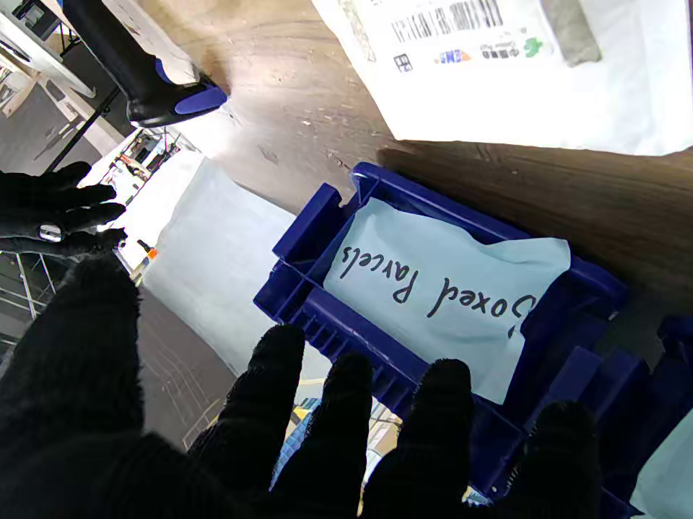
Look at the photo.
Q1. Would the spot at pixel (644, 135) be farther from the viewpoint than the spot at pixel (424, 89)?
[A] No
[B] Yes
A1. A

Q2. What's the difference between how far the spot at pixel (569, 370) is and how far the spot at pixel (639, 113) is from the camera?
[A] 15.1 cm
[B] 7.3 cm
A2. B

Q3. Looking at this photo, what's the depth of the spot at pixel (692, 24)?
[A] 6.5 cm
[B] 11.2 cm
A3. B

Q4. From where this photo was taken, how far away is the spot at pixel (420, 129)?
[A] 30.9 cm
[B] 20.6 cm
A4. B

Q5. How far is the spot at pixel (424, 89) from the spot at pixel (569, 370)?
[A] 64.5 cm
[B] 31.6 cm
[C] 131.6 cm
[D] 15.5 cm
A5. D

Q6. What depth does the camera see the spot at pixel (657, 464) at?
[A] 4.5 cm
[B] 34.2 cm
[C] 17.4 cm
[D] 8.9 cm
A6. C

